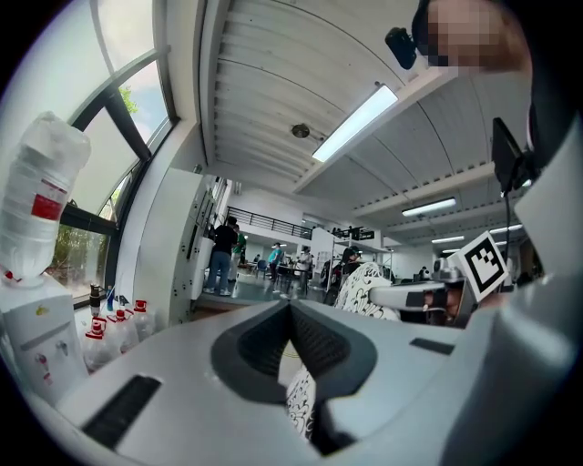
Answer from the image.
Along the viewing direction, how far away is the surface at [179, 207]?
Around 1.12 m
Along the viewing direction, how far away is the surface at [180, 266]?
Around 1.18 m
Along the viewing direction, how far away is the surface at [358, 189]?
Around 2.77 m
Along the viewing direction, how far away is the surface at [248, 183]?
Around 2.71 m
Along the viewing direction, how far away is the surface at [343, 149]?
Around 1.58 m
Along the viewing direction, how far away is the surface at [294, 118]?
Around 1.47 m
